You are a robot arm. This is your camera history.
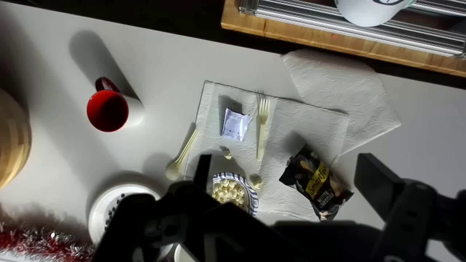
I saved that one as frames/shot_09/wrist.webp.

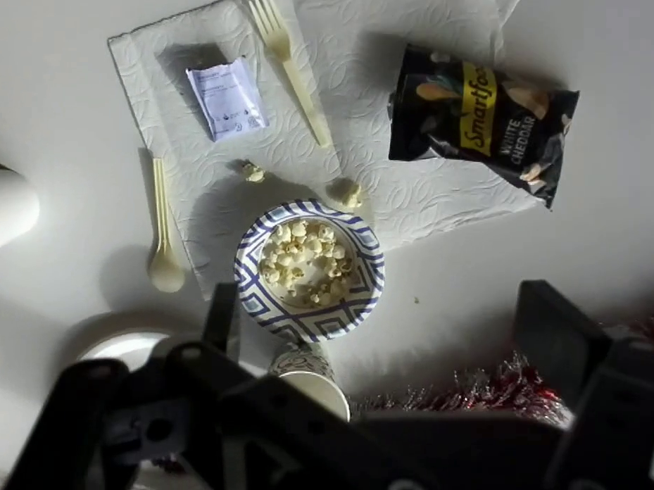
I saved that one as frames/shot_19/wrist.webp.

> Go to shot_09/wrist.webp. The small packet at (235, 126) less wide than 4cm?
Nope.
